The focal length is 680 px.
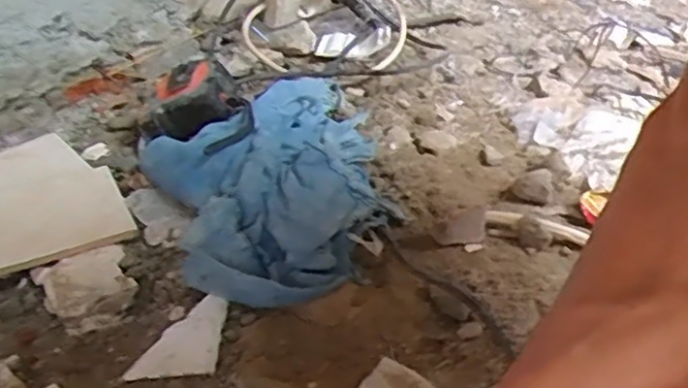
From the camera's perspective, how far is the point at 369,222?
21.52 inches

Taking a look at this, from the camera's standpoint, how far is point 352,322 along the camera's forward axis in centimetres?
47.6

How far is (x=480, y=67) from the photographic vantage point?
31.40 inches

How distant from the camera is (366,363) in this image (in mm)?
451

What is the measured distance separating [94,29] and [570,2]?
0.628 m

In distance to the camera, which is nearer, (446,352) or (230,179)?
(446,352)

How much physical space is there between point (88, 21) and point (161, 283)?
1.291 feet

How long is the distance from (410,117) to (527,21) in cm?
30.0

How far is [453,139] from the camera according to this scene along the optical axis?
2.165ft

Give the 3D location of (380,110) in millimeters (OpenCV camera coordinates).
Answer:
(38, -88, 711)

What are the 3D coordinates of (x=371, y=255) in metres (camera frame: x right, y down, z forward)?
(0.022, 0.048, 0.529)

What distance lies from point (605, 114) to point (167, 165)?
42.8 centimetres

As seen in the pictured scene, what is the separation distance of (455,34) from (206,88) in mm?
369

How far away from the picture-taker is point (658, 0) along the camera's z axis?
3.119 ft

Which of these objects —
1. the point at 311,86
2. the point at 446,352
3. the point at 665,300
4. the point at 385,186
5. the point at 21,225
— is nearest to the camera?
the point at 665,300

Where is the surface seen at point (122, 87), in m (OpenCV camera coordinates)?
(-0.258, -0.124, 0.793)

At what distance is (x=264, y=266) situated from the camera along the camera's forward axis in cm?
48.8

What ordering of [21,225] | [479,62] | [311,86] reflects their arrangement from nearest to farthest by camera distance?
1. [21,225]
2. [311,86]
3. [479,62]

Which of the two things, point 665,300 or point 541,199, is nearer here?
point 665,300

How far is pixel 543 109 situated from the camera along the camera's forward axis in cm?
70.0

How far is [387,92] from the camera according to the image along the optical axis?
73.7 centimetres

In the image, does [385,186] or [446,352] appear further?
[385,186]

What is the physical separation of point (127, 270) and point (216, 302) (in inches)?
3.29
